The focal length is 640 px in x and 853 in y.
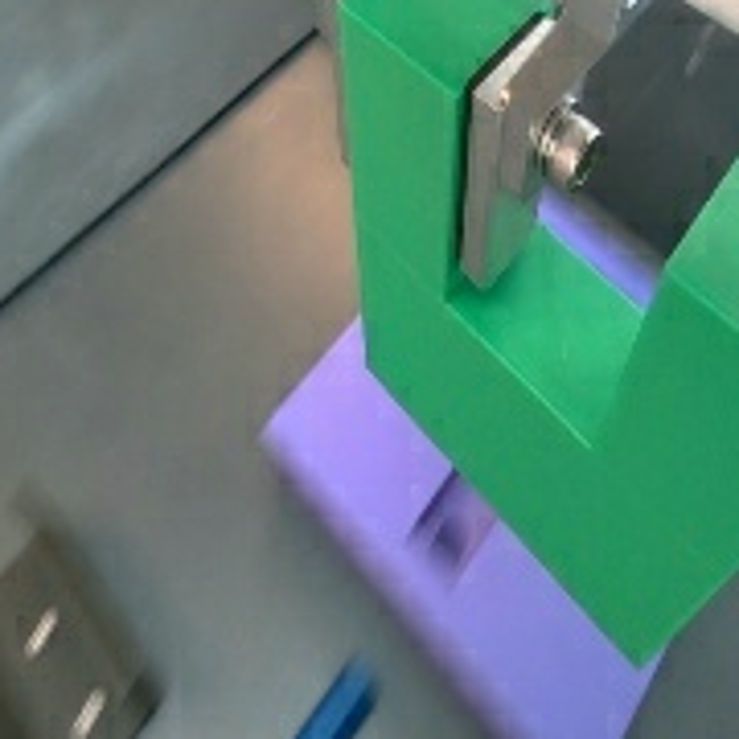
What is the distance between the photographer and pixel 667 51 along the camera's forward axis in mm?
438

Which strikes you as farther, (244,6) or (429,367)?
(244,6)

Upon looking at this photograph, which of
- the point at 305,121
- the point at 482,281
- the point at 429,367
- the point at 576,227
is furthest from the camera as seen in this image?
the point at 305,121

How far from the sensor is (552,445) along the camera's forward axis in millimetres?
140

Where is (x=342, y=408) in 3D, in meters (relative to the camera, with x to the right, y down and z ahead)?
(-0.016, 0.017, 0.395)

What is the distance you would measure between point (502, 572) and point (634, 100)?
1.002ft

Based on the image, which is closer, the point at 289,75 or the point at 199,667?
the point at 199,667

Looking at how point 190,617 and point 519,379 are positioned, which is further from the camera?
point 190,617

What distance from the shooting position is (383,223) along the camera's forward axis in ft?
0.475

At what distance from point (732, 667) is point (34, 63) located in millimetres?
583

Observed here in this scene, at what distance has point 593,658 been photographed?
33.2cm

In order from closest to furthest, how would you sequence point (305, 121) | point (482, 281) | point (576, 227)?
1. point (482, 281)
2. point (576, 227)
3. point (305, 121)

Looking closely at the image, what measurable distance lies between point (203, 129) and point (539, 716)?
44.4 centimetres

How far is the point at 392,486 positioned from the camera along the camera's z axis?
14.73 inches

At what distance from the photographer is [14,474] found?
0.447 metres

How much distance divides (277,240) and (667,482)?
42.8 centimetres

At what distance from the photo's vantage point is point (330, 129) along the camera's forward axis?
560 mm

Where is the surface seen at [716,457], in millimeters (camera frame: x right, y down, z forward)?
(57, 11, 104)

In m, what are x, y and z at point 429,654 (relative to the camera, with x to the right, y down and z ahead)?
(0.036, 0.127, 0.388)

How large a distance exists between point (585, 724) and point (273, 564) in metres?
0.197

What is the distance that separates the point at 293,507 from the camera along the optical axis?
429 mm

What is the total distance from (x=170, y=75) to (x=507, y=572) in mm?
416

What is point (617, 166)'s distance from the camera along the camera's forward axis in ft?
1.702
